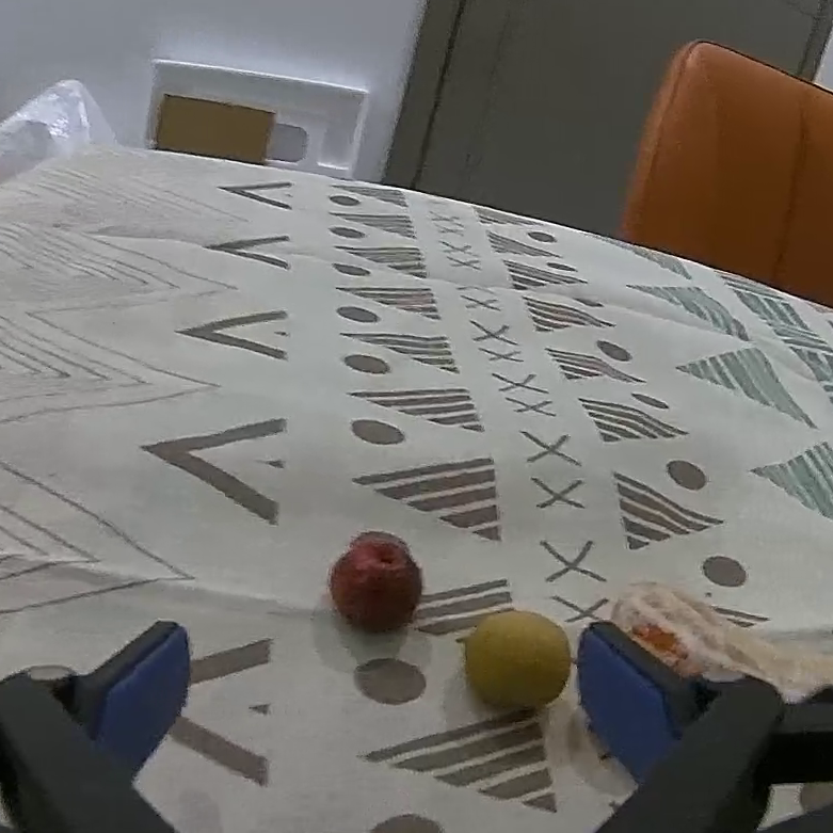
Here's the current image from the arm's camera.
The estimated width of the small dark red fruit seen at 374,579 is 25mm.
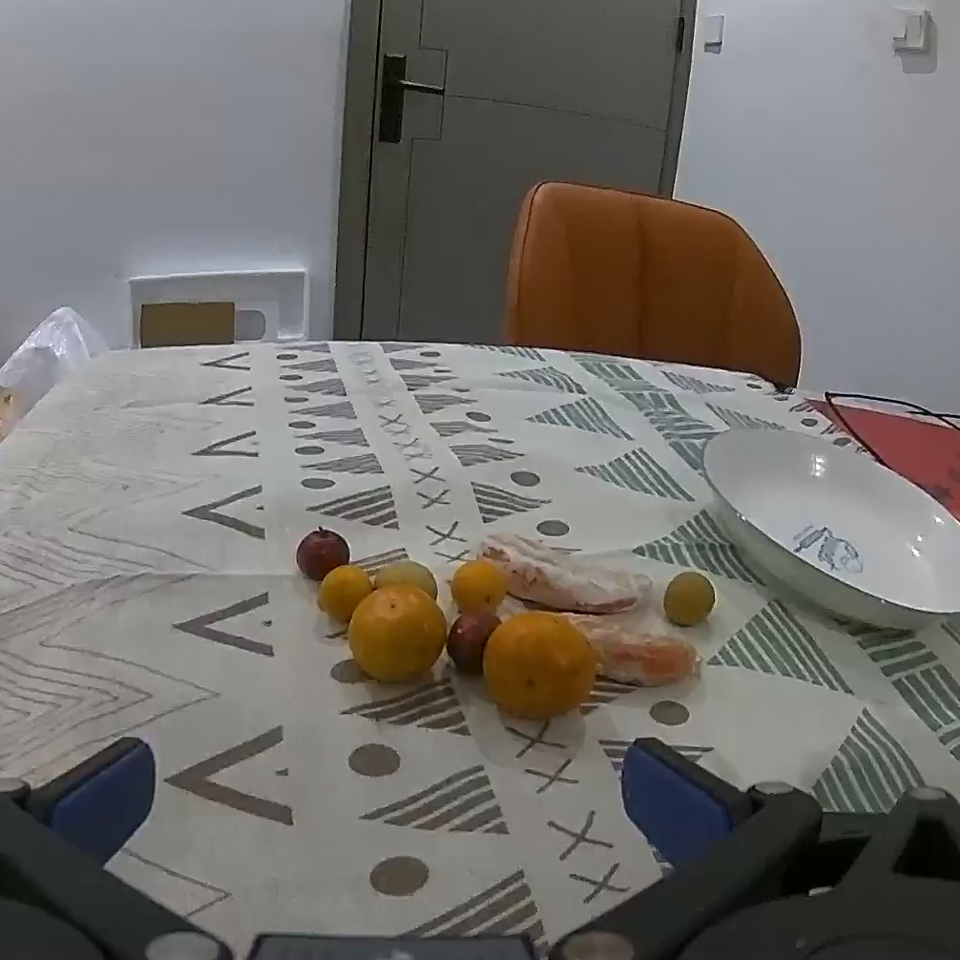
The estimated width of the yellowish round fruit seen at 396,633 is 38mm.
